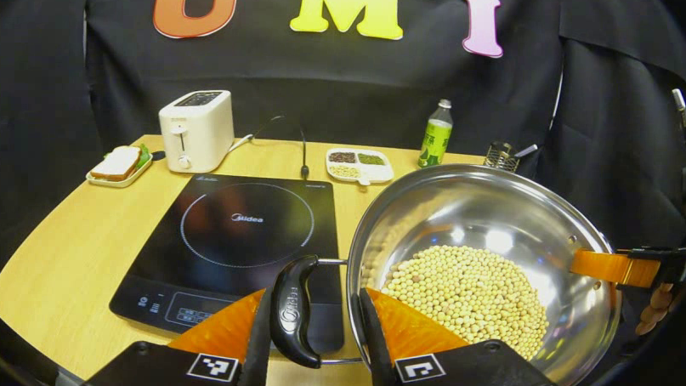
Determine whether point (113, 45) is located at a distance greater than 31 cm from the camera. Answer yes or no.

yes

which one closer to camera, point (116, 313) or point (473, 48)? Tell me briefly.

Point (116, 313).

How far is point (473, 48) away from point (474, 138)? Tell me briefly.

About 36.5 cm, straight-line.

